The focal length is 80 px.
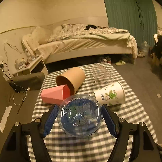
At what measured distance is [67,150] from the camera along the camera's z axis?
5.31 inches

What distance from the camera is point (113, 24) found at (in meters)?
2.10

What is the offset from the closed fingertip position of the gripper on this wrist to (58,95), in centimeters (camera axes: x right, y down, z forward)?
(-6.5, 0.0, 9.3)

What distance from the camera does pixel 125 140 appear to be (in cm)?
4.0

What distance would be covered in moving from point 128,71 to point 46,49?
1.54 m

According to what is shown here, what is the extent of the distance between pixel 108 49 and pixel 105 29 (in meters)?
0.46

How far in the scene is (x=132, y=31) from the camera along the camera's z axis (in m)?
2.14

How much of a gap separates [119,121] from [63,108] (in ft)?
0.27

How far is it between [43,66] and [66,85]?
1.20 metres

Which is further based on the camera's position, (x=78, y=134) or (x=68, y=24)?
(x=68, y=24)

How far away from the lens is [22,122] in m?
0.40

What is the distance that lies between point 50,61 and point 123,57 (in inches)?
62.51

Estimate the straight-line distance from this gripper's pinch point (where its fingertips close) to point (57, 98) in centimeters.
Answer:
11.3

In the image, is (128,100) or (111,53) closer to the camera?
(128,100)

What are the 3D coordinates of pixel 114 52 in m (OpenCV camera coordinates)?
(0.606, -0.529, 1.235)

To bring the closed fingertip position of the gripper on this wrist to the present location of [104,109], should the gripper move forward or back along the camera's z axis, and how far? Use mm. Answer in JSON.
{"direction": "back", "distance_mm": 33}

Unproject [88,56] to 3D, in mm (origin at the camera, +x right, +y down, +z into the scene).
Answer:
(150, -508, 1548)

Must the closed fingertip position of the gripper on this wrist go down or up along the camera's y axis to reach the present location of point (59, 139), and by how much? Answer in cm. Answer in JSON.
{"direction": "down", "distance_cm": 11.8}

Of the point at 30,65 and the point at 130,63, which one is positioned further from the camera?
the point at 130,63

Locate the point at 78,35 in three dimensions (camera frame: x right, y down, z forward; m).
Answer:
(-0.045, -0.809, 1.170)

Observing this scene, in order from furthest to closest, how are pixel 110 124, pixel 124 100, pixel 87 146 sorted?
pixel 124 100
pixel 87 146
pixel 110 124

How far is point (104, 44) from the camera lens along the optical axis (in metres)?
1.16

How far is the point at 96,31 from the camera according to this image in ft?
3.89

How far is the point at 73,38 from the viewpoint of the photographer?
3.829 feet

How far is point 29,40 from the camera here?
42.72 inches

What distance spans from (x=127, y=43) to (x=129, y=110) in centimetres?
138.1

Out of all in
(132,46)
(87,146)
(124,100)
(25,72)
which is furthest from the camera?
(132,46)
